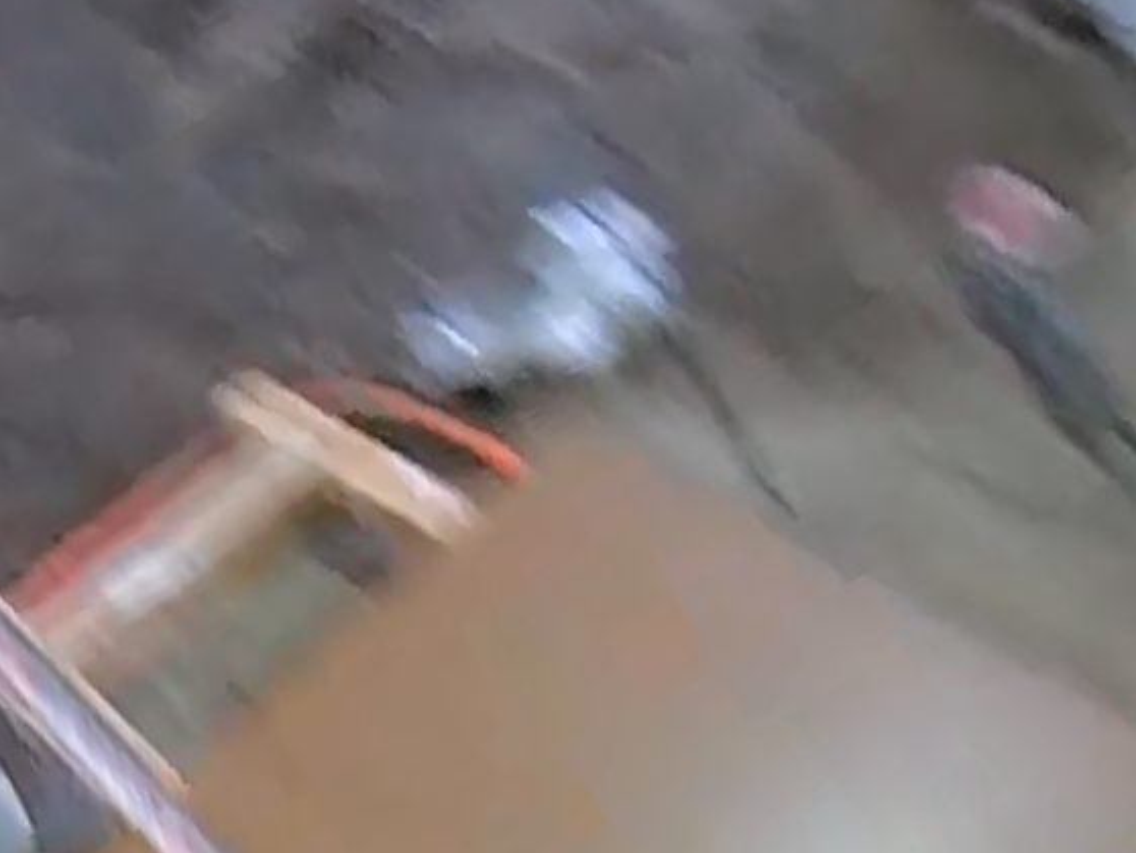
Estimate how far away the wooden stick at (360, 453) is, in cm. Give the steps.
Opposite edges: (221, 385), (470, 531)
Real span ≈ 27.2 cm
Span in pixels = √((470 - 221)² + (531 - 385)²) = 289 px
Focal length ≈ 1530 px
Depth = focal length × real span / span in pixels = 1530 × 27.2 / 289 = 144.0 cm
